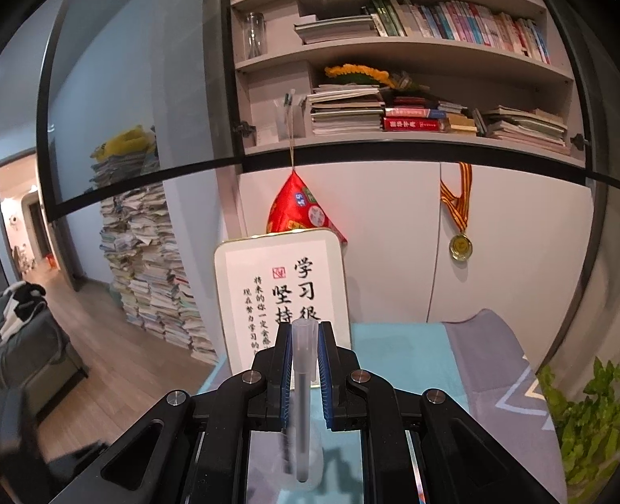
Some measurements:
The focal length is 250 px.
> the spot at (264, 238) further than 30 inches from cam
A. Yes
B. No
B
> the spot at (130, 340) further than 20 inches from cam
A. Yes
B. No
A
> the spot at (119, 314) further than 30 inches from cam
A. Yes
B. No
A
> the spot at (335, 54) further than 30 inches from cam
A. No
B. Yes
A
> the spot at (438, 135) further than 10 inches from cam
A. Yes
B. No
A
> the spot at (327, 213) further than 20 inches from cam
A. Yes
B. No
A
